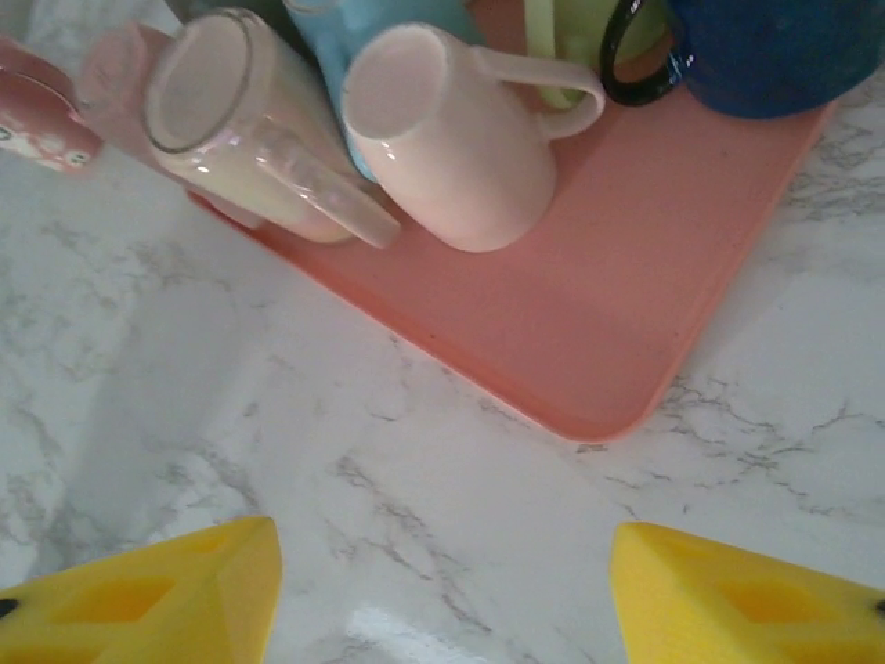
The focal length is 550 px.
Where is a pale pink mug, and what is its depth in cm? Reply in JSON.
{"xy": [450, 132], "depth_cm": 21.7}
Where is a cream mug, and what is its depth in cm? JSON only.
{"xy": [244, 118], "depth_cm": 24.2}
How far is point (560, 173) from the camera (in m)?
0.291
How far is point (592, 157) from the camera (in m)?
0.285
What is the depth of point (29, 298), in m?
0.510
